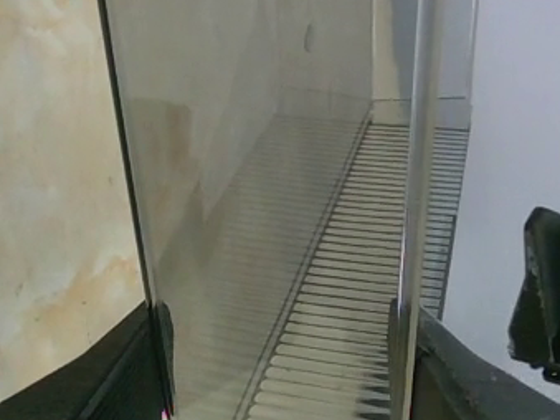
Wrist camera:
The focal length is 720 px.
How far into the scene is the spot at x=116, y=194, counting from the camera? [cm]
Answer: 21.0cm
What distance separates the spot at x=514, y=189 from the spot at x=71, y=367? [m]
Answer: 0.686m
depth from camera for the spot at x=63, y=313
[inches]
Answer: 7.2in
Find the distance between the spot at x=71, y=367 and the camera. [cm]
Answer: 10.3cm
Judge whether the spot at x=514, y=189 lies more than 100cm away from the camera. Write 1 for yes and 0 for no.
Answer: 0
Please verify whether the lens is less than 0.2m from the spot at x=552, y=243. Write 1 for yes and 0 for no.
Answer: 0
